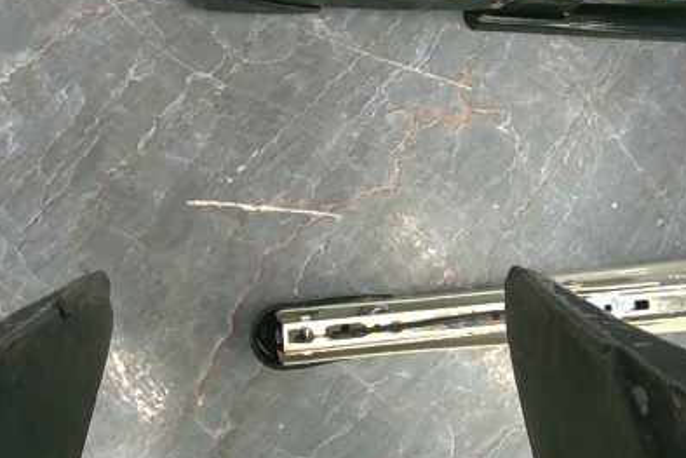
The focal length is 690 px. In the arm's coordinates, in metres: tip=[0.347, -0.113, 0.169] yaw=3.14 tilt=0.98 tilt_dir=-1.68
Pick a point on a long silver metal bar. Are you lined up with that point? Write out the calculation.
Long silver metal bar: pixel (662, 298)
Going straight down, the gripper lands at: (258, 282)
Offset right in the picture ≈ 0.183 m
Offset up in the picture ≈ -0.010 m
Picture right, in the arm's axes = (cos(yaw), sin(yaw)) = (cos(3.14), sin(3.14)) = (-1.000, 0.002)
Picture up, in the arm's axes = (-sin(yaw), cos(yaw)) = (-0.002, -1.000)
Move = offset right * picture right + offset up * picture up = 0.183 * (-1.000, 0.002) + (-0.010) * (-0.002, -1.000) = (-0.183, 0.010) m
Target = tip + move = (0.347, -0.113) + (-0.183, 0.010) = (0.164, -0.103) m
Length of the move = sqrt((-0.183)^2 + 0.010^2) = 0.183 m
Lined up (within 0.02 m)? 0.183 >= 0.02, so no
